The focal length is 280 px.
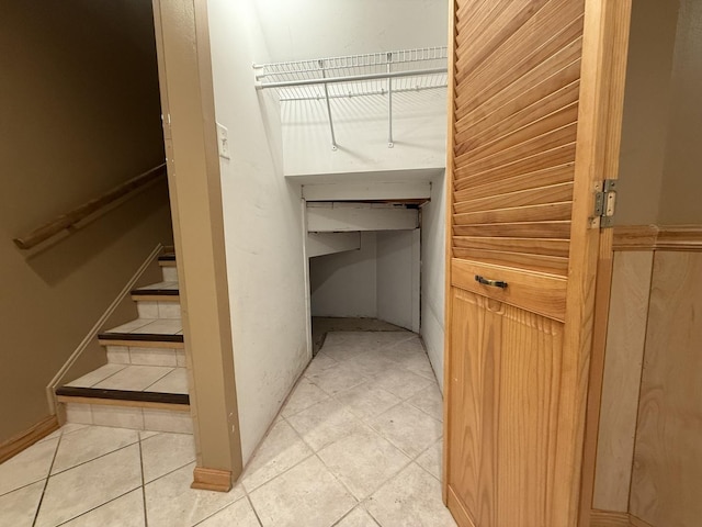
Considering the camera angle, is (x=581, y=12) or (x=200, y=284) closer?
(x=581, y=12)

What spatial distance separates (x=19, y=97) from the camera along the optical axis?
1394 millimetres

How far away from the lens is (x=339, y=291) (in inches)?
147

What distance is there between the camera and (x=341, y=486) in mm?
1147

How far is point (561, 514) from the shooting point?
596 millimetres

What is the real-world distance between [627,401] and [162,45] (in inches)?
74.2

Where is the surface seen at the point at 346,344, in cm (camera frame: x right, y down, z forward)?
(-5, 78, 273)

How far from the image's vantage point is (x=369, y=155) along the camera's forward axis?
5.71ft

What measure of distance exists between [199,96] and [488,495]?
5.11 feet

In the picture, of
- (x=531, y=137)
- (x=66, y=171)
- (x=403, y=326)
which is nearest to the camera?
(x=531, y=137)

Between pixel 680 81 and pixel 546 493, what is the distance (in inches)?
43.4

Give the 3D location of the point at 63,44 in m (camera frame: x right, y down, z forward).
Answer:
(-1.64, -1.25, 1.62)

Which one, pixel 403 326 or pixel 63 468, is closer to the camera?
pixel 63 468

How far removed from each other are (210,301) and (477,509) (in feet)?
3.70

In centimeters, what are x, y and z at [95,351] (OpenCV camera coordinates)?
(-156, 54, 173)

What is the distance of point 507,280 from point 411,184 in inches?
61.0

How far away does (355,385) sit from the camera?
194 centimetres

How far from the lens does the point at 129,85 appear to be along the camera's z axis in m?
2.14

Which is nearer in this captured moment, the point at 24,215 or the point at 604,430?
the point at 604,430

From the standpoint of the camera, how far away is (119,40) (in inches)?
79.9

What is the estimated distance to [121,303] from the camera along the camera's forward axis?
1.93 m

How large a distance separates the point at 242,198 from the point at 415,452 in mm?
1414

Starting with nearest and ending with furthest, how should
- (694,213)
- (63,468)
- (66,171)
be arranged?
(694,213) → (63,468) → (66,171)
